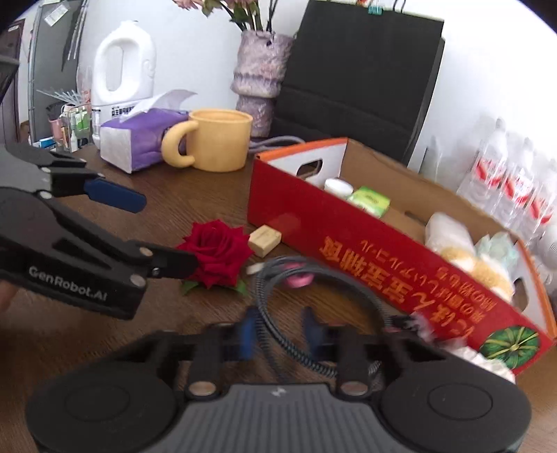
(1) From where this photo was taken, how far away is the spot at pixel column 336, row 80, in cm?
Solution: 36.0 cm.
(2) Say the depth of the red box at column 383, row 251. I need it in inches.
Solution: 7.5 in.
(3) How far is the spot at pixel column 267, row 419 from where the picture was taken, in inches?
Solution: 1.8 in.
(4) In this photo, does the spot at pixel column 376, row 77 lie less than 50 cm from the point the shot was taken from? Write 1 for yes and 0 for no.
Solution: 1
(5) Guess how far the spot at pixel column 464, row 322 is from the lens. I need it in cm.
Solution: 16.8 cm.
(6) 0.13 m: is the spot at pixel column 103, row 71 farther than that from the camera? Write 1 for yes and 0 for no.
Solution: 1
